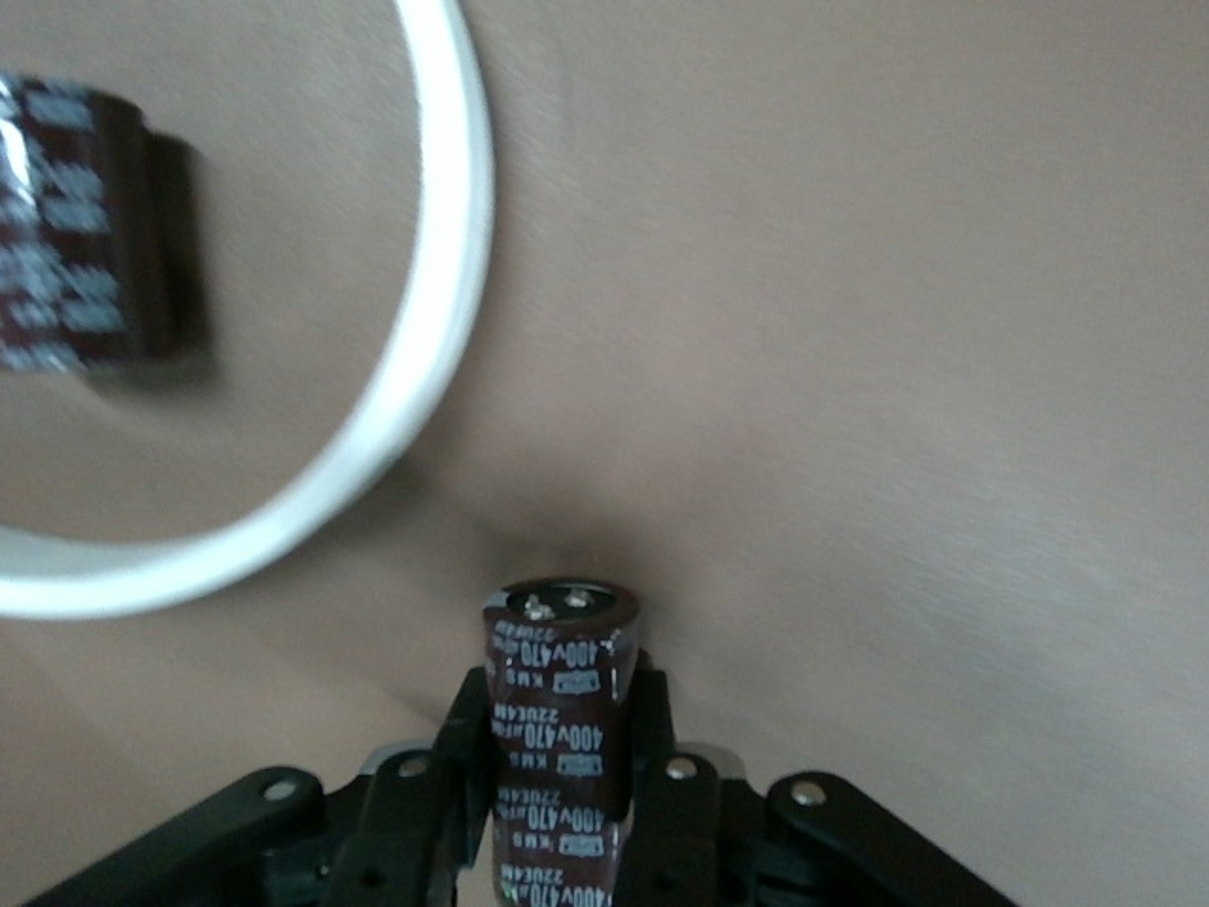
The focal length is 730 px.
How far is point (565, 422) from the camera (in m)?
0.15
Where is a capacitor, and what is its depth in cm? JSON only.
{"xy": [560, 728], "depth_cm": 12.8}
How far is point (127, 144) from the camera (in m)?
0.13
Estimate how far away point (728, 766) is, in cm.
15.8
